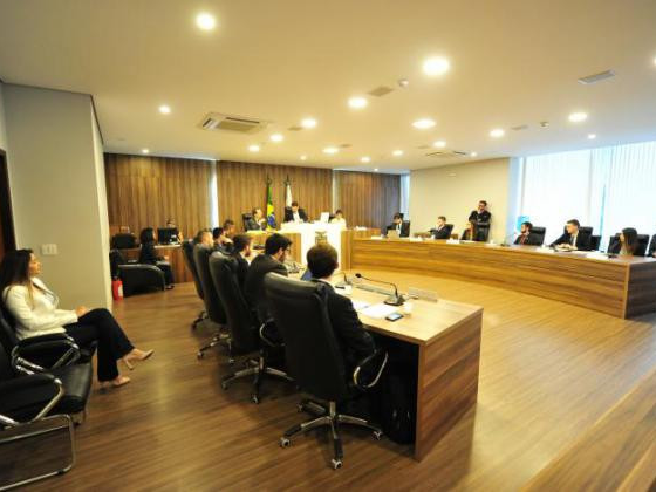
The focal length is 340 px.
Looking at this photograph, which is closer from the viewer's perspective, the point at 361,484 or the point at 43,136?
the point at 361,484

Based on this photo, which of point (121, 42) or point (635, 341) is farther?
point (635, 341)

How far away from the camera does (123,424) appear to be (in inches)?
95.4

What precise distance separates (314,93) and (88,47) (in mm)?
2093

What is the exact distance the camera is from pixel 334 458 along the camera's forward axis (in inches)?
79.2

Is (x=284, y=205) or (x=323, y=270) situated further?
(x=284, y=205)

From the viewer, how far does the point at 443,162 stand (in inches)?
385

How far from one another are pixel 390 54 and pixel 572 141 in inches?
227

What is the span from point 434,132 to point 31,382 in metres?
5.96

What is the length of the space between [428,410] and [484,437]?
1.70ft

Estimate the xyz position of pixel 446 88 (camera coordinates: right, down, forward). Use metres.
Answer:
(1.30, -1.71, 3.68)

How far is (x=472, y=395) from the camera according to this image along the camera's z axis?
100 inches

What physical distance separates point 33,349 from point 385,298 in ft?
8.30

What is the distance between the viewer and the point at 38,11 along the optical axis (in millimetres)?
2295

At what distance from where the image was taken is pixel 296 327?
1898mm

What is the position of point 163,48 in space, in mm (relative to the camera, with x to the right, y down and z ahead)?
(-1341, -1614, 2806)

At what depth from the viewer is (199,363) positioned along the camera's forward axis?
3.35 m

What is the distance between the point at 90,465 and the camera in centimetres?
204

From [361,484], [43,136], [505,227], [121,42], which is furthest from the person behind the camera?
[505,227]

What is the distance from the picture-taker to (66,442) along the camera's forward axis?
7.43 ft

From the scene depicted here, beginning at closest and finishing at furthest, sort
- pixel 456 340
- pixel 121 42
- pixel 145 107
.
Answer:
pixel 456 340
pixel 121 42
pixel 145 107

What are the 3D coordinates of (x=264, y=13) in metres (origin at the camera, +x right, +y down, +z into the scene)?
(-0.43, -1.57, 2.30)

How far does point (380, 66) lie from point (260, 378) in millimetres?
2936
